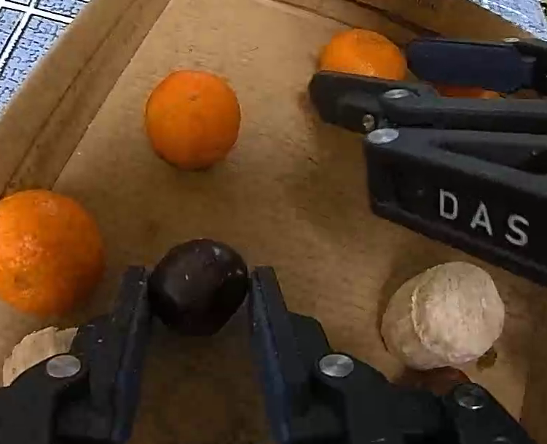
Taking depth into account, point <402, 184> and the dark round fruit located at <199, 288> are 5.6 cm apart.
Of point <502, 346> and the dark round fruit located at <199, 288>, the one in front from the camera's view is the dark round fruit located at <199, 288>.
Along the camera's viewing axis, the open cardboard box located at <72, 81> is 13.1 cm out.
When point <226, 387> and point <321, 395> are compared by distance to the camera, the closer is point <321, 395>.
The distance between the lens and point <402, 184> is 9.1 cm.
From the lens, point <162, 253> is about 13.8 cm away.
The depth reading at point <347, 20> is 19.9 cm.
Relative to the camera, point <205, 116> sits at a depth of 13.3 cm.
